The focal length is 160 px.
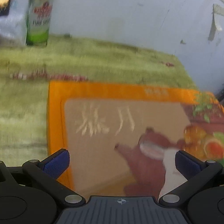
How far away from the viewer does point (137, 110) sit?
0.257m

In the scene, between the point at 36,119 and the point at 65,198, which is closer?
the point at 65,198

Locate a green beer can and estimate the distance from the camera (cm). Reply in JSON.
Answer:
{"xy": [40, 14], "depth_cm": 31.5}

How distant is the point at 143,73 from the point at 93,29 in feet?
0.655

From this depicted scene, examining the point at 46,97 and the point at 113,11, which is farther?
the point at 113,11

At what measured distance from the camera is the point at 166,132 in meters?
0.250

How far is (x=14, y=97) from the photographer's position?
0.269 meters

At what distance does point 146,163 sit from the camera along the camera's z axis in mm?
205

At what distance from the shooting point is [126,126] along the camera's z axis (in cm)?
23.2

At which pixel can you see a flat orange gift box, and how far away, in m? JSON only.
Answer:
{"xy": [122, 126], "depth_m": 0.229}

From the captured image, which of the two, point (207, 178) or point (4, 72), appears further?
point (4, 72)

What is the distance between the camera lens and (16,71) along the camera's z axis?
0.307 meters

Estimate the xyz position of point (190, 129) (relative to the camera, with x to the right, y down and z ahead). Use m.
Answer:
(0.140, 0.031, 0.273)

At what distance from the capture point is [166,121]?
0.870 ft

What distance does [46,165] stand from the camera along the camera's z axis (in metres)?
0.103

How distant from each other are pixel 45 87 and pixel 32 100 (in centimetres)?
4.1

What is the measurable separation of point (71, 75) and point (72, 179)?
0.243 meters

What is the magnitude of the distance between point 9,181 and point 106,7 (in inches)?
18.34

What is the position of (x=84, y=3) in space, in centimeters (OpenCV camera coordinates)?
(-7.9, -29.2, 37.5)
